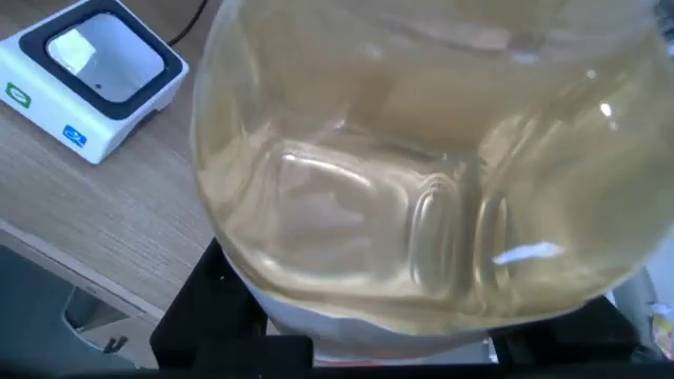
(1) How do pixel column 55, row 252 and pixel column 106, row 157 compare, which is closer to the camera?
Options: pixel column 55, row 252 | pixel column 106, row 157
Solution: pixel column 55, row 252
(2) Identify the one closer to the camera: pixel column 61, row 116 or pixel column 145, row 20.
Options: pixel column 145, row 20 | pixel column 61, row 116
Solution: pixel column 61, row 116
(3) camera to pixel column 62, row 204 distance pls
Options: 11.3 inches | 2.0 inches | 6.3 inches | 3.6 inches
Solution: 11.3 inches
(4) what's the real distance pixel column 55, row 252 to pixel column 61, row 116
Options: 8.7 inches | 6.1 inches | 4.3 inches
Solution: 4.3 inches
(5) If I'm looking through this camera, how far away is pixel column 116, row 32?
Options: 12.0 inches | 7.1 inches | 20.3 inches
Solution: 12.0 inches
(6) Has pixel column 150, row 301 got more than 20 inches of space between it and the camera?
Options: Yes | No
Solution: No
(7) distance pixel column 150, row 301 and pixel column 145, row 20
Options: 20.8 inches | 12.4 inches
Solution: 12.4 inches
